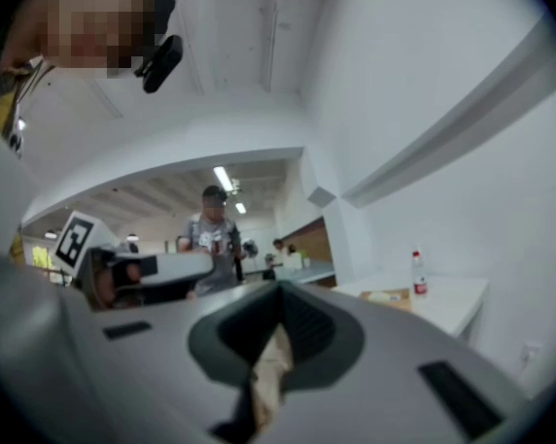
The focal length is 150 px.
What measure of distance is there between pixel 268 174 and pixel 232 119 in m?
2.339

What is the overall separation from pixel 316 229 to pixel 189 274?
2.578 meters

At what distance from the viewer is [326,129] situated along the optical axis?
1266mm

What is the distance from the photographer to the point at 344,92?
83.7 centimetres

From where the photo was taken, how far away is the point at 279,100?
1.583 m

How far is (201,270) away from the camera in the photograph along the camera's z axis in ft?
0.457

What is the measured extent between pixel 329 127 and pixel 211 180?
3.964m

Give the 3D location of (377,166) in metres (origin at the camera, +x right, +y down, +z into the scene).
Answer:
(0.627, -0.339, 0.772)

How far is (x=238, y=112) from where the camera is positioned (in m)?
1.480

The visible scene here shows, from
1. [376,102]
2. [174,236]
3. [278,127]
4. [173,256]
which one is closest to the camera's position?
[173,256]

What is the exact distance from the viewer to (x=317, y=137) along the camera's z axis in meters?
1.419

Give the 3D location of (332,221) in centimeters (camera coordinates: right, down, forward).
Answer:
(56.7, -0.6, 145.5)

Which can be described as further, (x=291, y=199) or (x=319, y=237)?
(x=291, y=199)

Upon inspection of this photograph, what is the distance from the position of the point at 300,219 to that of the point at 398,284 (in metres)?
2.258

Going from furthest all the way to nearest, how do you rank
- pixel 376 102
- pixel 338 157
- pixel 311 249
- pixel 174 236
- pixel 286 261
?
pixel 174 236, pixel 311 249, pixel 286 261, pixel 338 157, pixel 376 102

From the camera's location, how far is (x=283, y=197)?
434.3 cm

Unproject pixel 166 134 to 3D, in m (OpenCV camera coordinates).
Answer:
(-1.376, -1.053, 1.351)

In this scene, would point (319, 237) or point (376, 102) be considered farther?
point (319, 237)

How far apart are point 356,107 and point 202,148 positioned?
1.477m

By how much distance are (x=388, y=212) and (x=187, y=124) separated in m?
2.283

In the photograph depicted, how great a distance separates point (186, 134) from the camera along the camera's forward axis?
136.5 centimetres

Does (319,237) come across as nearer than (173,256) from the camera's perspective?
No

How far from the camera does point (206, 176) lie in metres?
3.914
